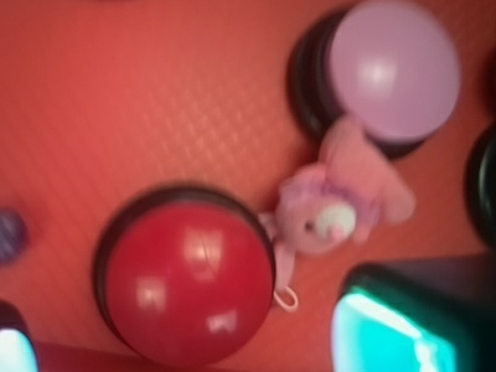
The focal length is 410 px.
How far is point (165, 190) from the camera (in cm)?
18.3
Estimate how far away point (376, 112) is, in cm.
18.4
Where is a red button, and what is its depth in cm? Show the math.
Pixel: (186, 279)
Opposite edges: (184, 185), (184, 366)
Span in pixels = 366 - 185 = 181 px
True span ≈ 7.5 cm
Distance from the camera = focal length × true span / span in pixels = 410 × 7.5 / 181 = 17.0 cm
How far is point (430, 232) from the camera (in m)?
0.221
